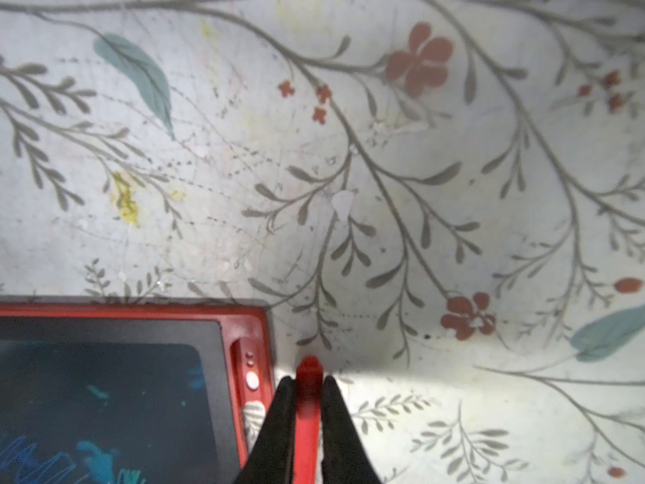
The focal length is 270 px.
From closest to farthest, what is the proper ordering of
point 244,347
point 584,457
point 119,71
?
1. point 119,71
2. point 244,347
3. point 584,457

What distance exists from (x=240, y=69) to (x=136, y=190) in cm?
4.6

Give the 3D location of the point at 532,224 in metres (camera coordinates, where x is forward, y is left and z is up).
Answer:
(0.084, -0.063, 0.005)

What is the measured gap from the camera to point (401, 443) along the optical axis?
0.115 meters

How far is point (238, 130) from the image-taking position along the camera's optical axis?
74 millimetres

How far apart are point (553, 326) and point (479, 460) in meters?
0.064

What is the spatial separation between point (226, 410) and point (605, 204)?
0.140 metres

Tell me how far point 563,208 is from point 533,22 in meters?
0.047

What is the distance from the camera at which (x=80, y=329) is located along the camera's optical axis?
91 mm

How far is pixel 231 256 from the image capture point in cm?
8.7

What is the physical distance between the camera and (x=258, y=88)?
7.0 centimetres

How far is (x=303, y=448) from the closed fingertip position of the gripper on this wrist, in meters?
0.018

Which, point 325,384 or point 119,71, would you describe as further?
point 325,384

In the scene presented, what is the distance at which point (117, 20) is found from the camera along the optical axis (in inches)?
2.55

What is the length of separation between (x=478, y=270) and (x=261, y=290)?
71mm

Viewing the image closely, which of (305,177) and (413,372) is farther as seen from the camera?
(413,372)

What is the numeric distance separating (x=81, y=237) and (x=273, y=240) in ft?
0.204

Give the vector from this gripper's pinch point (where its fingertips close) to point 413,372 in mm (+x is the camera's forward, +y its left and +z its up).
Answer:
(7, -37, 4)

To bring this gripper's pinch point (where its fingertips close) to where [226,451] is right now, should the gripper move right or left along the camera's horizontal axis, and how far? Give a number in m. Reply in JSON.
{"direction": "left", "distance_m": 0.036}

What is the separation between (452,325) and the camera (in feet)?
0.314

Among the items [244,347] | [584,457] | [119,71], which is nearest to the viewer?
[119,71]

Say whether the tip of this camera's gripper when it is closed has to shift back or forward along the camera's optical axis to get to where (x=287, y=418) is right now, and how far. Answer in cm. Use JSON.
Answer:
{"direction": "back", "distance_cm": 1.9}

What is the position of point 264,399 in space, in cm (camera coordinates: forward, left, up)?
(10.5, 2.3, -5.7)

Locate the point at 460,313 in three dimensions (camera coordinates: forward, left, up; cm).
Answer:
(9.4, -4.6, -2.3)

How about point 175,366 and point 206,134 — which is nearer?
point 206,134

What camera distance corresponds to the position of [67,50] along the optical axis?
6.7 centimetres

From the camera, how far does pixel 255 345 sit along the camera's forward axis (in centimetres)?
9.6
